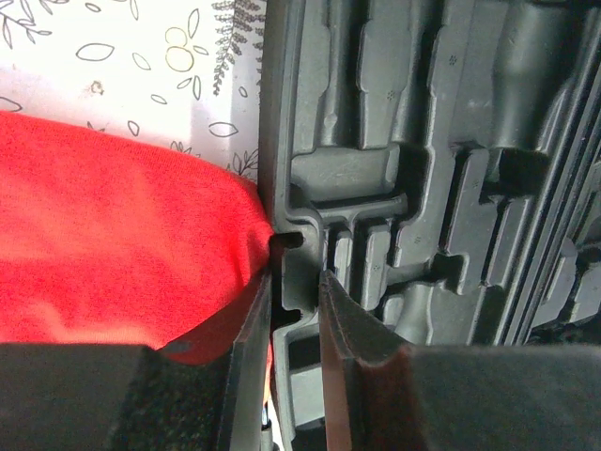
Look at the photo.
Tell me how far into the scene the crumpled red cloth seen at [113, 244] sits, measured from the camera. Approximately 137 millimeters.
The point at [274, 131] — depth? Approximately 122 millimeters.
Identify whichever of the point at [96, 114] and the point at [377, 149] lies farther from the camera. The point at [377, 149].
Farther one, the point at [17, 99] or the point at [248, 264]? The point at [248, 264].
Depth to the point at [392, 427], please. Approximately 47 millimeters.
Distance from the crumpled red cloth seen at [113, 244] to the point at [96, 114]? Approximately 48 millimeters.
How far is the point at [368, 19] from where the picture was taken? Approximately 116 millimeters.
